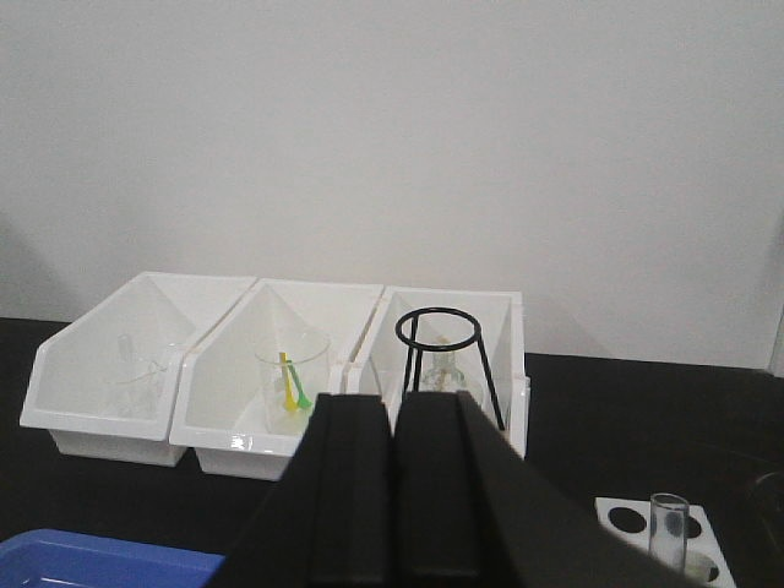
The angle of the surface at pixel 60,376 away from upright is 10 deg.
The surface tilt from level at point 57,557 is 72 deg.
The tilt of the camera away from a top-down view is 65 deg.
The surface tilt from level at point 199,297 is 81 deg.
